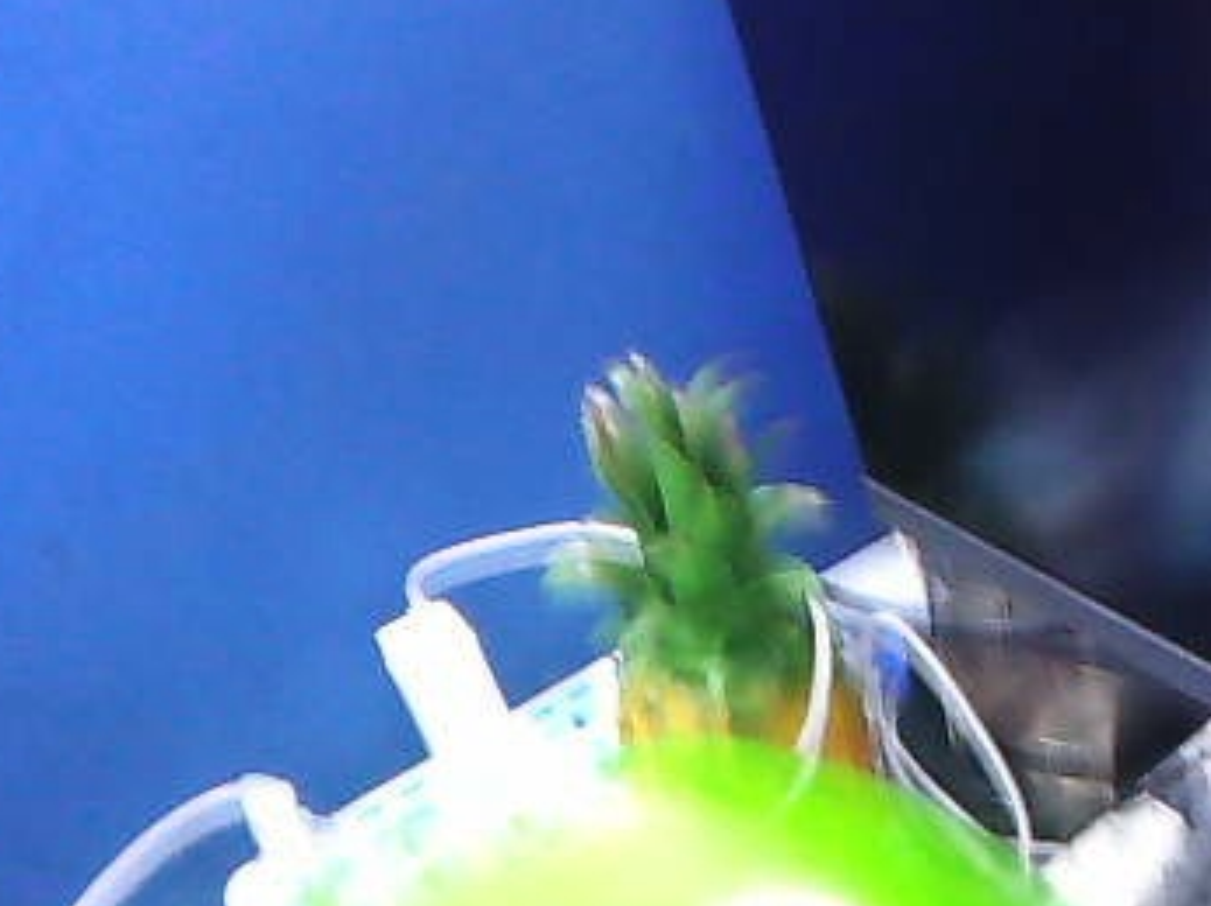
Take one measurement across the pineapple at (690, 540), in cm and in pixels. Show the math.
Real span ≈ 12.9 cm
Edge pixels: (682, 731), (698, 375)
Span in the image = √((698 − 682)² + (731 − 375)²) = 356 px
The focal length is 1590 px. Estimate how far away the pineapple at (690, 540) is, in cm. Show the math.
Depth = focal length × real span ÷ span in the image = 1590 × 12.9 ÷ 356 = 57.6 cm
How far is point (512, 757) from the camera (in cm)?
69.5
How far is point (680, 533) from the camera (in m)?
0.539
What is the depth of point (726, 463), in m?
0.542
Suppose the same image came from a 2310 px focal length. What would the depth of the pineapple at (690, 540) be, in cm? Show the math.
Depth = focal length × real span ÷ span in the image = 2310 × 12.9 ÷ 356 = 83.7 cm
